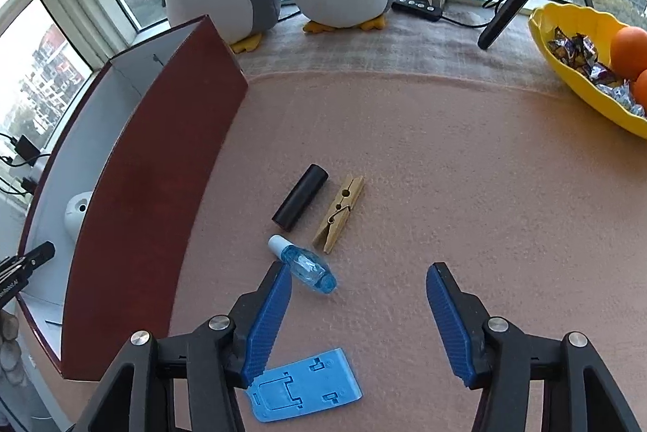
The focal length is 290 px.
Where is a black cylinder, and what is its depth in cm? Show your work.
Location: (300, 204)
Opposite edges: (279, 227), (322, 167)
Size in the image = √((322 - 279)² + (227 - 167)²) = 74 px
Actual size ≈ 5.3 cm
Depth = focal length × actual size / size in the image = 290 × 5.3 / 74 = 20.8 cm
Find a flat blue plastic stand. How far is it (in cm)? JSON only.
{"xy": [306, 386], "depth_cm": 15.0}
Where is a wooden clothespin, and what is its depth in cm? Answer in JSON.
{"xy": [339, 213], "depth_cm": 19.5}
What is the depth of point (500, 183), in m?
0.20
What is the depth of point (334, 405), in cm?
14.2
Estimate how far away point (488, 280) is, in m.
0.17
